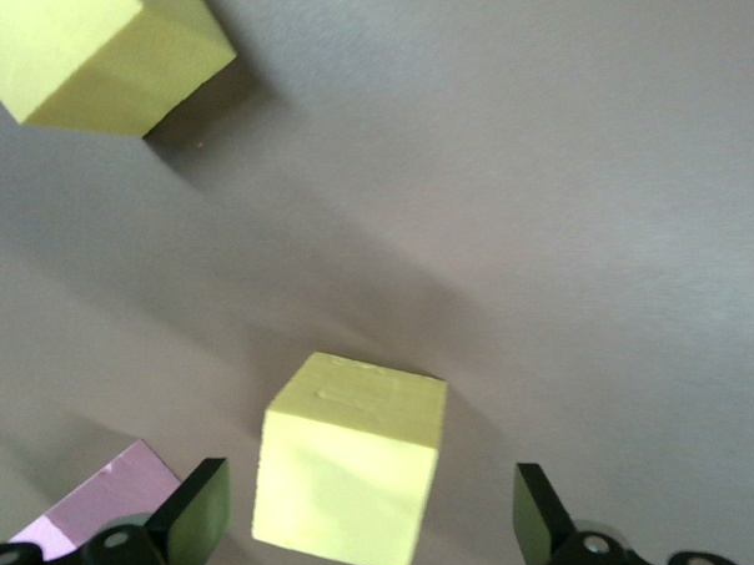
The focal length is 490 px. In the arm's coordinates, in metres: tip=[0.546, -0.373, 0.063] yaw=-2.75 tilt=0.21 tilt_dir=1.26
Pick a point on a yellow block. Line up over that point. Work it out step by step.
Yellow block: at (351, 427)
Where the gripper would land: (378, 471)
Gap right in the picture ~ -0.010 m
Gap up in the picture ~ 0.016 m
Picture right, in the arm's axes = (cos(yaw), sin(yaw)) = (cos(-2.75), sin(-2.75)) = (-0.924, -0.382)
Picture up, in the arm's axes = (-sin(yaw), cos(yaw)) = (0.382, -0.924)
Move = gap right * picture right + gap up * picture up = -0.010 * (-0.924, -0.382) + 0.016 * (0.382, -0.924) = (0.015, -0.011) m
Goal = tip + move = (0.546, -0.373) + (0.015, -0.011) = (0.561, -0.384) m
Length of the move = sqrt(0.015**2 + (-0.011)**2) = 0.019 m
Lined up to begin with (within 0.02 m)? 0.019 < 0.02, so yes
